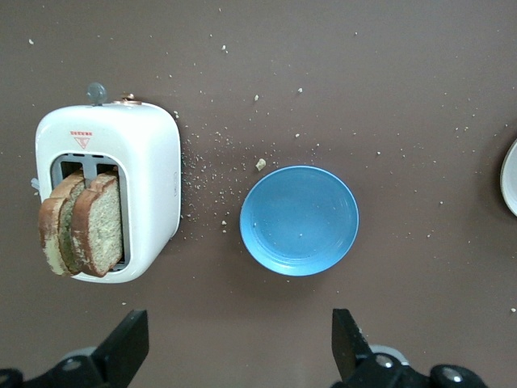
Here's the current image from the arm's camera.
Question: If the photo were rotated a quarter turn counterclockwise, would the white toaster end up nearer the top or bottom?
Answer: bottom

Question: Suppose the photo fades out column by column, beginning on the right. Is the white toaster gone before the middle of the picture?
Answer: no

